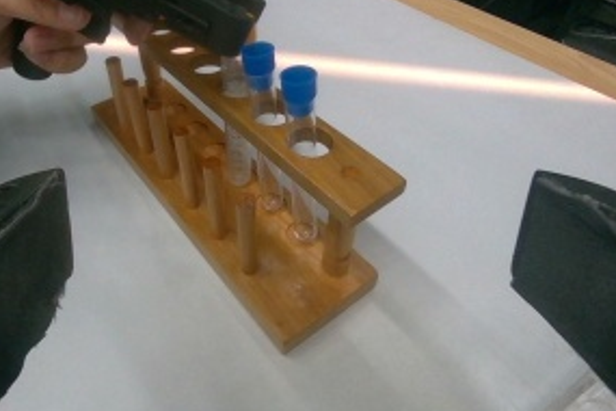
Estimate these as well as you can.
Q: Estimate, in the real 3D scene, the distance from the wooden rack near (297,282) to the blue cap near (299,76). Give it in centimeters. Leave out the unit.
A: 11.2
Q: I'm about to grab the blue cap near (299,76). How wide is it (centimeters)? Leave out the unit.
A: 1.5
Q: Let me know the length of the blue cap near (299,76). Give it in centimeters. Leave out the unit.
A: 2.2
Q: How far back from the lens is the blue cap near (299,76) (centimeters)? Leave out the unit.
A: 20.7
